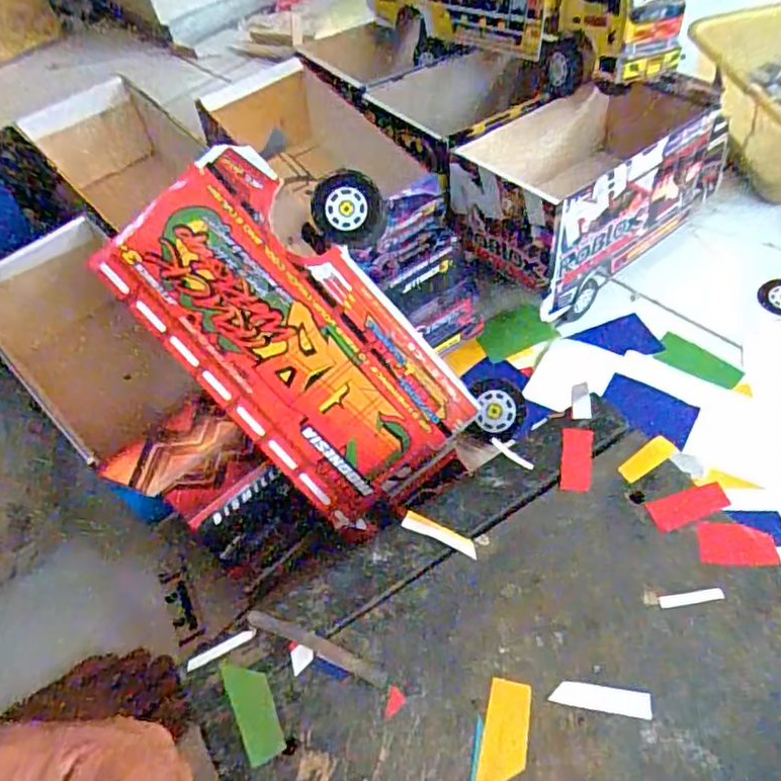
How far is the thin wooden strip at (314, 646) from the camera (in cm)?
31.8
